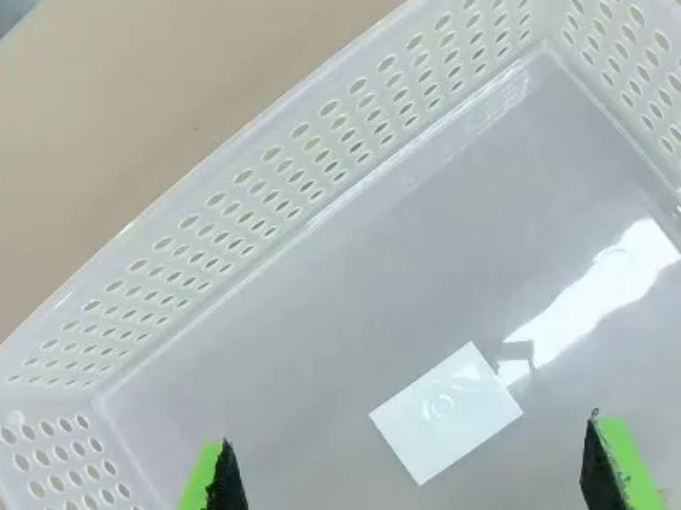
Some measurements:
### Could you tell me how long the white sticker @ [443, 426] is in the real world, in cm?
5.0 cm

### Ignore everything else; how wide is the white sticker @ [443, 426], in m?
0.035 m

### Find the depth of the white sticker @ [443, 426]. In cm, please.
23.8 cm

